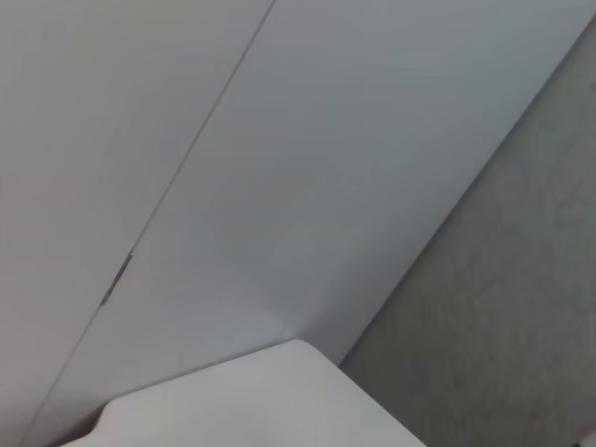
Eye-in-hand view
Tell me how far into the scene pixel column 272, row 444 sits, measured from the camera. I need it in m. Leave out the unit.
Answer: 0.672
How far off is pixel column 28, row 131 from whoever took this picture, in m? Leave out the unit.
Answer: 0.337
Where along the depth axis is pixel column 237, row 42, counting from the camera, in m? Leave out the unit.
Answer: 0.418
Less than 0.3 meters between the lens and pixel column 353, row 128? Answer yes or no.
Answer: No
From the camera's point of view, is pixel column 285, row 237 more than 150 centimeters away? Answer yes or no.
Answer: No
